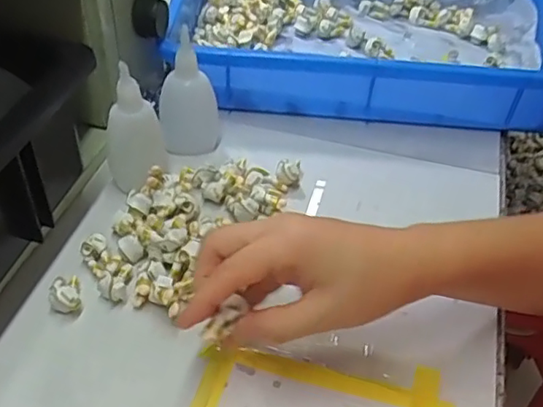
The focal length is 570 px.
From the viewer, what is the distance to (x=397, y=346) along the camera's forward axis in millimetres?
357

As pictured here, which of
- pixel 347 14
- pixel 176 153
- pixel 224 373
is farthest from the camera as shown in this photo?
pixel 347 14

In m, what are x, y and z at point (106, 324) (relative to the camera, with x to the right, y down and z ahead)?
(-0.105, 0.079, 0.356)

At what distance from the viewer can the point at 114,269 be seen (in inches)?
14.73

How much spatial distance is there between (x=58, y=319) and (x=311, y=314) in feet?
0.556

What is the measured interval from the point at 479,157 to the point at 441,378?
0.233m

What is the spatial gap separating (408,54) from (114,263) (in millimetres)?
398

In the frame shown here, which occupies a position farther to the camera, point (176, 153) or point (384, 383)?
point (176, 153)

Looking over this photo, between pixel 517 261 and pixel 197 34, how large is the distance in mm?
398

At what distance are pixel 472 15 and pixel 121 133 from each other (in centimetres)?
41.8

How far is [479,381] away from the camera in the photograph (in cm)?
34.0

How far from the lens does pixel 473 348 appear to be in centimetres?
36.1

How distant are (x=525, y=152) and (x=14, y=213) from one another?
0.690 meters

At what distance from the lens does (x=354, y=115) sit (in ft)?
1.757

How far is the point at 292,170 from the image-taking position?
45.7 cm

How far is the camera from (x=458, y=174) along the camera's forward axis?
1.602 feet

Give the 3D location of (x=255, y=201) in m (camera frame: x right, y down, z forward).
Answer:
(-0.012, 0.002, 0.427)

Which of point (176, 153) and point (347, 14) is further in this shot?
point (347, 14)

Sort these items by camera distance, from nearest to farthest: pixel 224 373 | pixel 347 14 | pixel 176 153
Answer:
pixel 224 373 → pixel 176 153 → pixel 347 14

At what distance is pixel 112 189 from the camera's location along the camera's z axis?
1.451 ft

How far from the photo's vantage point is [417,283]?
0.999 feet

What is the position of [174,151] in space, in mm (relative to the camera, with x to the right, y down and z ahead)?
(-80, -39, 485)
